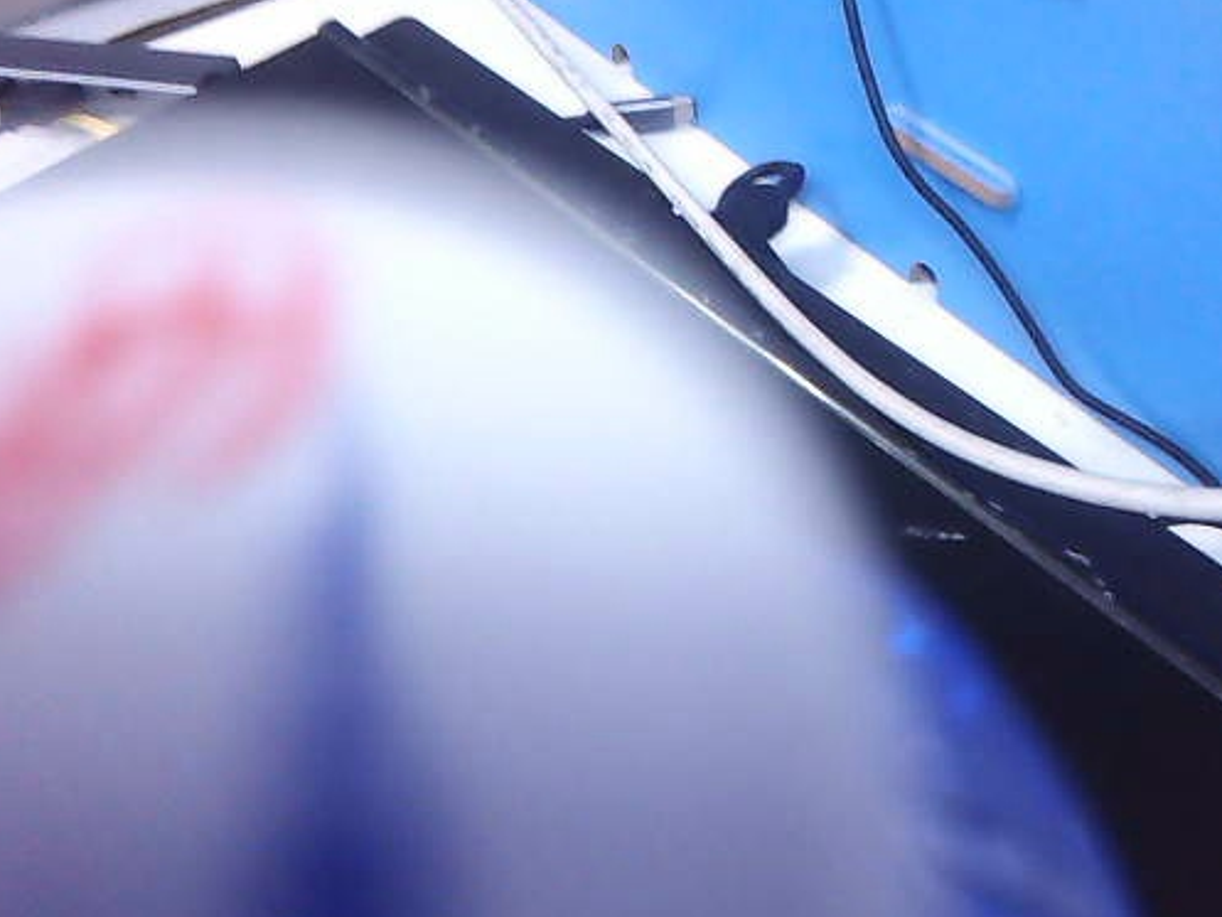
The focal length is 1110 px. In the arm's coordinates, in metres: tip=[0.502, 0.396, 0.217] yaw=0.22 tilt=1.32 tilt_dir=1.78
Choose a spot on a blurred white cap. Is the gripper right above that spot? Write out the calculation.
Blurred white cap: at (414, 576)
Spot straight below the gripper: below the picture
Offset right in the picture ≈ -0.051 m
Offset up in the picture ≈ 0.085 m
Picture right, in the arm's axes = (cos(yaw), sin(yaw)) = (cos(0.22), sin(0.22)) = (0.976, 0.218)
Picture up, in the arm's axes = (-sin(yaw), cos(yaw)) = (-0.218, 0.976)
Move = offset right · picture right + offset up · picture up = -0.051 · (0.976, 0.218) + 0.085 · (-0.218, 0.976) = (-0.068, 0.072) m
New position = tip + move = (0.502, 0.396) + (-0.068, 0.072) = (0.434, 0.468) m
Distance to move = √((-0.068)² + 0.072²) = 0.099 m
Lined up (within 0.02 m)? 0.099 ≥ 0.02, so no
